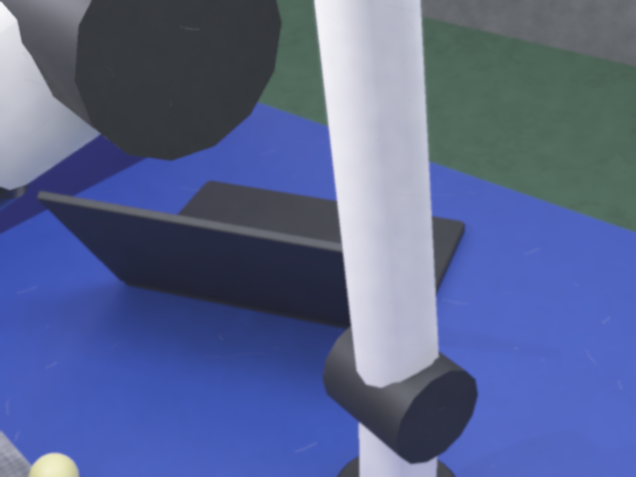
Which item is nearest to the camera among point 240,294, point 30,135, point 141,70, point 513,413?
point 141,70

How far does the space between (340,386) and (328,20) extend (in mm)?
290

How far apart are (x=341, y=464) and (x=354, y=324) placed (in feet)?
0.731

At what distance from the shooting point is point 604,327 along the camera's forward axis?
1048 mm

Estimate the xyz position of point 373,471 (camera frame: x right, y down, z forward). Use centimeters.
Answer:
(4.1, 17.3, 78.6)

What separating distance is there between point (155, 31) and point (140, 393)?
0.692m

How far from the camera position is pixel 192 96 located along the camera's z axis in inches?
13.89

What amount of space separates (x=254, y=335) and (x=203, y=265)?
99 mm

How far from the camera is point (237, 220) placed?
1.214 meters

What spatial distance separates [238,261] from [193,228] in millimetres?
69

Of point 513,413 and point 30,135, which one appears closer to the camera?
point 30,135

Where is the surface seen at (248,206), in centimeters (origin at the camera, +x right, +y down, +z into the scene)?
(-8.1, -3.8, 123.9)

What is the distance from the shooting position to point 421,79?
613 mm

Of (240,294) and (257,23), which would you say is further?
(240,294)

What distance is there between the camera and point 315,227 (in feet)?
3.926

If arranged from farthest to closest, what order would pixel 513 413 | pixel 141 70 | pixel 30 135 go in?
1. pixel 513 413
2. pixel 30 135
3. pixel 141 70

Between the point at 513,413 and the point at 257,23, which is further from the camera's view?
the point at 513,413

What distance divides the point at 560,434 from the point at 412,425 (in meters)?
0.248

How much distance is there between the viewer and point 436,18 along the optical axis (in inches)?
155.18

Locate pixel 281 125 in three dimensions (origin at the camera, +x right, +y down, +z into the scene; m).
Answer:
(-0.049, -0.153, 1.440)

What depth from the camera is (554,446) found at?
2.987ft

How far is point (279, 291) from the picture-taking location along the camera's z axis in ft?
3.305

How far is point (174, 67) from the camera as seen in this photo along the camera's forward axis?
34.3 cm
